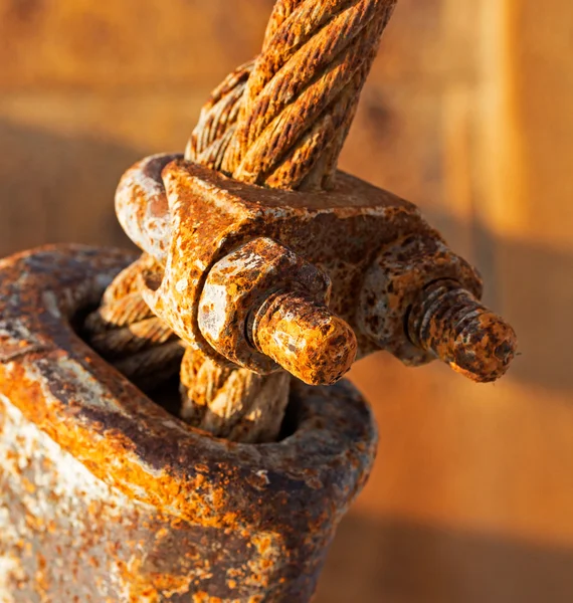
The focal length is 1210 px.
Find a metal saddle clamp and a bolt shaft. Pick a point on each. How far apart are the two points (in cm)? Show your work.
Metal saddle clamp: pixel (306, 275), depth ~ 20.2 cm
Bolt shaft: pixel (461, 331), depth ~ 21.2 cm
Offset across the image ~ 2.9 cm
Depth offset = 21.2 - 20.2 = 1.0 cm
Distance = sqrt(offset across the image**2 + depth offset**2) = sqrt(2.9**2 + 1.0**2) = 3.1 cm
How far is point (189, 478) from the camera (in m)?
0.223
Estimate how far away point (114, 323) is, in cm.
25.6
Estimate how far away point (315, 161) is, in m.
0.219
